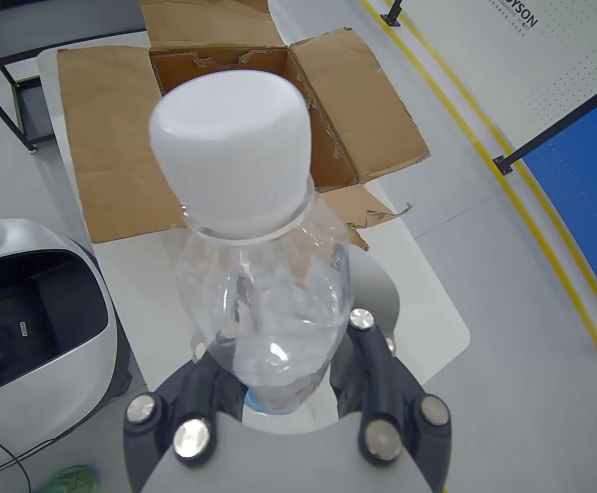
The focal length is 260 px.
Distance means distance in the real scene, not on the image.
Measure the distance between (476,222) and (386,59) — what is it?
4.368 feet

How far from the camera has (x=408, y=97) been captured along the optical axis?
5.706ft

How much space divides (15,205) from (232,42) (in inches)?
47.48

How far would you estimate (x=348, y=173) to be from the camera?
15.73 inches

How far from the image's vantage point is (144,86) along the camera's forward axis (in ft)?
1.134

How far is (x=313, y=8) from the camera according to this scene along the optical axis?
5.917 feet

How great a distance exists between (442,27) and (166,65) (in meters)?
2.016

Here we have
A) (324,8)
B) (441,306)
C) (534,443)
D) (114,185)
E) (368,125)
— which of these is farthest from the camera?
(324,8)

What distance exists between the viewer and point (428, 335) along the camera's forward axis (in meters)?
0.516

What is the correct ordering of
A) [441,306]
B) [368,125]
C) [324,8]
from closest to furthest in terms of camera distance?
1. [368,125]
2. [441,306]
3. [324,8]

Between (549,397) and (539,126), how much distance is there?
59.40 inches

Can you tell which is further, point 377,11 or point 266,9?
point 377,11

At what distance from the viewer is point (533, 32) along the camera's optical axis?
1.204 meters

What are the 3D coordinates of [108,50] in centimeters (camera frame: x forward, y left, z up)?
(34.8, 27.7, 28.4)

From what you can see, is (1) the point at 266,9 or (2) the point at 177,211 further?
(1) the point at 266,9

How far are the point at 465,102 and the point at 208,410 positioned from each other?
233.4 centimetres

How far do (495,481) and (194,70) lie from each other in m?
1.869

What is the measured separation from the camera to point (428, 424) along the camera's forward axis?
61 millimetres

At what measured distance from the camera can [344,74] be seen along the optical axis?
1.411 ft

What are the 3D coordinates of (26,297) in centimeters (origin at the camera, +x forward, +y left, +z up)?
(63.9, 73.7, -13.8)

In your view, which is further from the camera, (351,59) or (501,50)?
(501,50)

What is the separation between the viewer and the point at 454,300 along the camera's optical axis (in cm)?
129.2

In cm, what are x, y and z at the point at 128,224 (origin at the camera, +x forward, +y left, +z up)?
(26.6, 18.3, 2.1)
